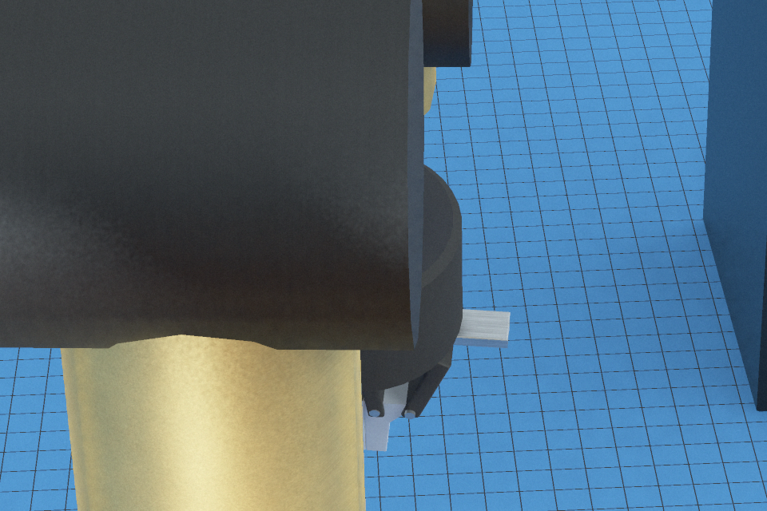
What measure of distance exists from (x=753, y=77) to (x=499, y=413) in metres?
0.421

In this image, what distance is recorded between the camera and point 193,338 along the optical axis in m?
0.541

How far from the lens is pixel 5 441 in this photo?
8.753ft

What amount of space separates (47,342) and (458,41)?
1.284 feet

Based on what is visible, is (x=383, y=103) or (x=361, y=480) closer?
(x=383, y=103)

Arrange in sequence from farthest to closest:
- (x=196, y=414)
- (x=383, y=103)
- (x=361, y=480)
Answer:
(x=361, y=480), (x=196, y=414), (x=383, y=103)

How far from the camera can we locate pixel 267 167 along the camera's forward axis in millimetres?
511

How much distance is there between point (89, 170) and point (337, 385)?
0.274 feet

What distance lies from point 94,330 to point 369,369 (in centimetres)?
52.5

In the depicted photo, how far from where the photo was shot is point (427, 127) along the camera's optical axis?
3.216m

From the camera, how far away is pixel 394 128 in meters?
0.510

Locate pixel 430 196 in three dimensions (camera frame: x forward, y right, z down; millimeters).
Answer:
(1060, 19, -24)

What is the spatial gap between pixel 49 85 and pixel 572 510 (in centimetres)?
206.5

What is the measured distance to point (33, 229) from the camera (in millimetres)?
518

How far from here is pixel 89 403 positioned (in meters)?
0.564

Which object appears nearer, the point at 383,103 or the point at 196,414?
the point at 383,103

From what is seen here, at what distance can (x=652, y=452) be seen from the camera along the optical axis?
2.626m

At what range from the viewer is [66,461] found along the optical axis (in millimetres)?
2635

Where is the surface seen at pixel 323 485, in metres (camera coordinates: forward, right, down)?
(0.573, -0.013, 0.049)

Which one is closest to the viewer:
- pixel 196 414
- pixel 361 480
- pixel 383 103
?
pixel 383 103

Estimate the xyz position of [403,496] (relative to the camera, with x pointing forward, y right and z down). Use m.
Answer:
(2.573, 0.019, 0.232)

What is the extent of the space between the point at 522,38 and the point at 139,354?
9.495 feet

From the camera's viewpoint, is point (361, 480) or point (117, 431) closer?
point (117, 431)
